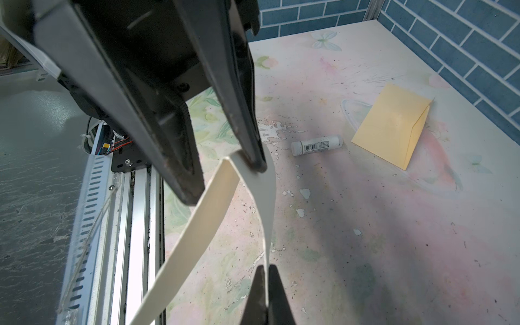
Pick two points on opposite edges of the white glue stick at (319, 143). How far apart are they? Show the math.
Actual size ≈ 10.4 cm
Opposite edges: (291, 149), (342, 140)
Apparent size = √((342 − 291)² + (149 − 140)²) = 52 px
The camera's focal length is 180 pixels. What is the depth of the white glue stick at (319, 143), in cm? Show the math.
Depth = focal length × actual size / apparent size = 180 × 10.4 / 52 = 36.0 cm
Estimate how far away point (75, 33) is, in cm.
6.3
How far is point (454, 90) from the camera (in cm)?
45.6
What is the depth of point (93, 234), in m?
0.302
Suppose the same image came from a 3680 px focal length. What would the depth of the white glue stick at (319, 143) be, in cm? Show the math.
Depth = focal length × actual size / apparent size = 3680 × 10.4 / 52 = 736.0 cm
